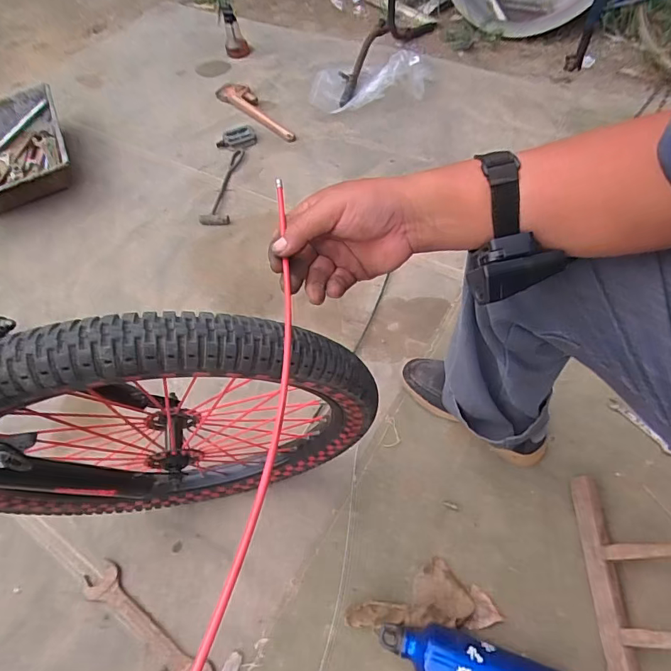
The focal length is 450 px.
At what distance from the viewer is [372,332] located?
0.927 metres

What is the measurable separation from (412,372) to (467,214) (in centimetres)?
51.0

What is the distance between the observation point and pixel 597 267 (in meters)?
0.374

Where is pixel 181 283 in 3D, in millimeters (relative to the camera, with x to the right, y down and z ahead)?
(-353, -119, 1026)

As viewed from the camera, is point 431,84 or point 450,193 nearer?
point 450,193

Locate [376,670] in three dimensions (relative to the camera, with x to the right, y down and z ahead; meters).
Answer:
(0.056, 0.456, 0.607)

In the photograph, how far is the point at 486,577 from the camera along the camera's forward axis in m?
0.656

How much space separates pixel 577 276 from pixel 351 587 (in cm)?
54.1

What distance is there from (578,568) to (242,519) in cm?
51.0

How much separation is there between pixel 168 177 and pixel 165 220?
15.9cm

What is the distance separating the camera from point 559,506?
2.243 ft

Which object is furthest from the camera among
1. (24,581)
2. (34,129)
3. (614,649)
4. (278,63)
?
(278,63)

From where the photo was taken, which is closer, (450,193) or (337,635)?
(450,193)

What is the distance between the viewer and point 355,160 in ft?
3.992

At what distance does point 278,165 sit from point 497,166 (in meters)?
1.006

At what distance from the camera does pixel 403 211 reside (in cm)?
35.4

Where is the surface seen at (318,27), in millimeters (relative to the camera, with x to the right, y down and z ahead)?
(-59, -1096, 1590)

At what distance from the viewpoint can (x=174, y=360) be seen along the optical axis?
34.2 cm

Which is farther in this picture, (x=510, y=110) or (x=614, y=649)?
(x=510, y=110)

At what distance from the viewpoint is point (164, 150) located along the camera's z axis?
1295mm

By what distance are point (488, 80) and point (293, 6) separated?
0.894 m

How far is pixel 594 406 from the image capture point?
77.7 cm

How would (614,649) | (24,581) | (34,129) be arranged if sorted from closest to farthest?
(614,649)
(24,581)
(34,129)
